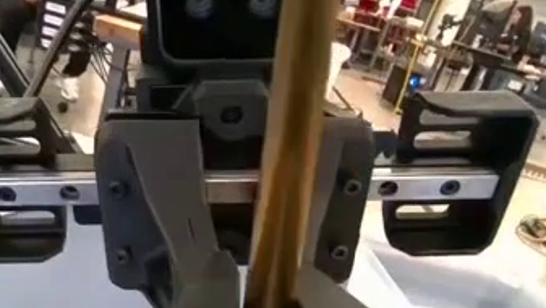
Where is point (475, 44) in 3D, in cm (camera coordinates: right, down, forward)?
(169.4, -91.7, 486.3)

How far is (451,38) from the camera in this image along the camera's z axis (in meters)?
4.866

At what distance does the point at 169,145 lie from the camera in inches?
5.74

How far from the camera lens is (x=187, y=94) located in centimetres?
16.3

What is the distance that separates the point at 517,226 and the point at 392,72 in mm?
1885

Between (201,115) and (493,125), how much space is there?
0.295ft

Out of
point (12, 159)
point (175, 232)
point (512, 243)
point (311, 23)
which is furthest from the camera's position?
point (512, 243)

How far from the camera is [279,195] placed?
0.078 metres

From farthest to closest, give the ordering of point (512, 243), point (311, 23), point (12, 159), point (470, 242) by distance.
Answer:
point (512, 243)
point (470, 242)
point (12, 159)
point (311, 23)

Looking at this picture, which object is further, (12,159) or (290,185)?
(12,159)

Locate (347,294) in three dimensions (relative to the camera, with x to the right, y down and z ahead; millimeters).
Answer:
(12, 23, 86)

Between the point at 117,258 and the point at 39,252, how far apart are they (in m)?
0.036

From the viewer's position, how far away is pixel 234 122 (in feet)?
0.536

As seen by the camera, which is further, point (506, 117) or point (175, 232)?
point (506, 117)

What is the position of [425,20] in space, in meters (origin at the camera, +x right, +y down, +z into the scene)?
(1.275, -1.132, 4.852)

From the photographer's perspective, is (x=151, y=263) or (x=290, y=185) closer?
(x=290, y=185)

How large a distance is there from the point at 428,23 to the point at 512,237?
2.117 meters

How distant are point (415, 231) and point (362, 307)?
0.119 m

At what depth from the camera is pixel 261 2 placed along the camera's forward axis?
0.166 metres

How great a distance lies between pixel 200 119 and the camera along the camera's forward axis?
0.520ft

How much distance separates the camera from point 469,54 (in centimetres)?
488.6

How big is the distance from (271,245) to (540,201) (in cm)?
435.5

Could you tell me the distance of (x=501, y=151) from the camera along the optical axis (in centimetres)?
18.0
